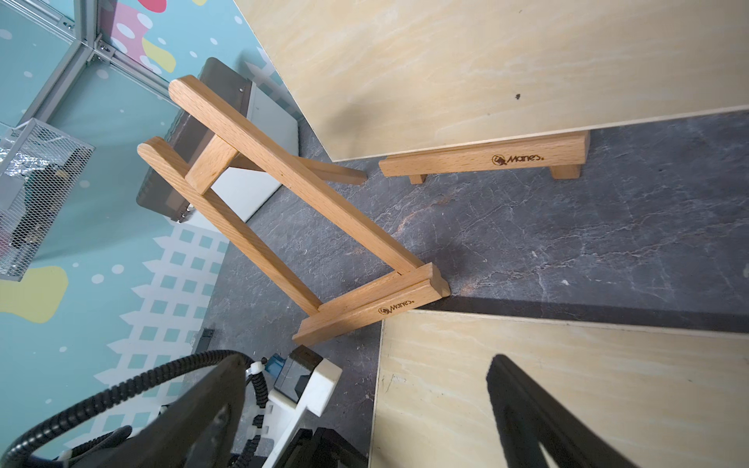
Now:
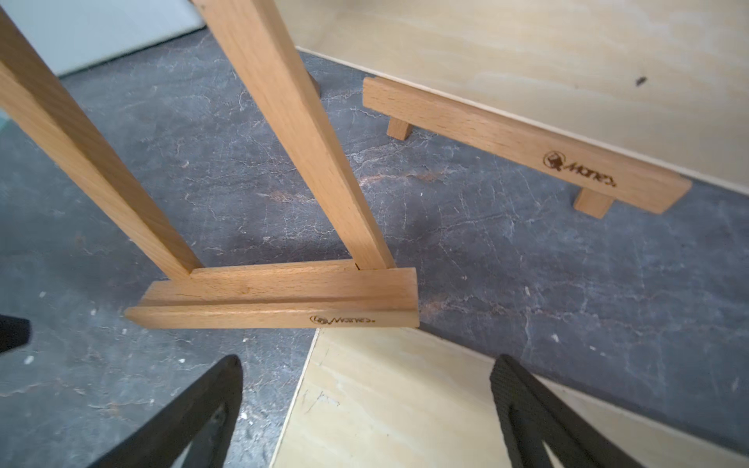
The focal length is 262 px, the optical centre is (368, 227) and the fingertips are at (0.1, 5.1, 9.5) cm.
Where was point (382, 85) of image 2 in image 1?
[388, 161]
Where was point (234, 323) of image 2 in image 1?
[343, 328]
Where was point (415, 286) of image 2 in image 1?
[433, 273]
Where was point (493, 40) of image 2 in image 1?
[432, 113]
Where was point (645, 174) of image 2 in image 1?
[551, 144]
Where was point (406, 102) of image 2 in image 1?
[404, 165]
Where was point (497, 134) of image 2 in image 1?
[458, 160]
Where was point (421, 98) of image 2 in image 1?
[410, 159]
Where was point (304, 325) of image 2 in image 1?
[377, 317]
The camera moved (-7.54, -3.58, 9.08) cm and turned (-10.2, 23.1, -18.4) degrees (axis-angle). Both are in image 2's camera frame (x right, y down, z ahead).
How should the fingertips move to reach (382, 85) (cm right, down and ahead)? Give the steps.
Same point in image 1: (388, 161)
Lens distortion: small
With the camera's turn undone = (388, 161) rotated by (10.2, -23.1, 18.4) degrees = (309, 98)
Shift in x = 309 − 382 = -73 px
Pixels from centre = 309 − 368 = -59 px
Depth = (focal length × move right − pixels from centre × move ahead) / shift = (262 × (-7.54) − (-59) × 9.08) / (-73) = (-1975.48 − (-535.72)) / (-73) = -1439.76 / (-73) = 19.7 cm
Right of the camera ≈ 1.1 cm
Down from the camera ≈ -10.0 cm
From the fingertips = (right, down, depth) − fingertips = (1.1, -10.0, 19.7) − (0.1, 5.1, 9.5) = (1.0, -15.1, 10.2) cm
Is that point where the fingertips would close? no
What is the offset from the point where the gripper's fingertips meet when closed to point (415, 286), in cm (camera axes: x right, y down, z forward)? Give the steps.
Same point in image 1: (433, 273)
Lens distortion: small
With the camera's turn undone = (433, 273) rotated by (10.2, -23.1, 18.4) degrees = (317, 227)
Shift in x = 317 − 415 = -98 px
Pixels from centre = 317 − 368 = -51 px
Depth = (focal length × move right − pixels from centre × move ahead) / shift = (262 × (-7.54) − (-51) × 9.08) / (-98) = (-1975.48 − (-463.08)) / (-98) = -1512.4 / (-98) = 15.4 cm
Right of the camera ≈ 2.8 cm
Down from the camera ≈ 3.3 cm
From the fingertips = (right, down, depth) − fingertips = (2.8, 3.3, 15.4) − (0.1, 5.1, 9.5) = (2.7, -1.8, 5.9) cm
Is that point where the fingertips would close? no
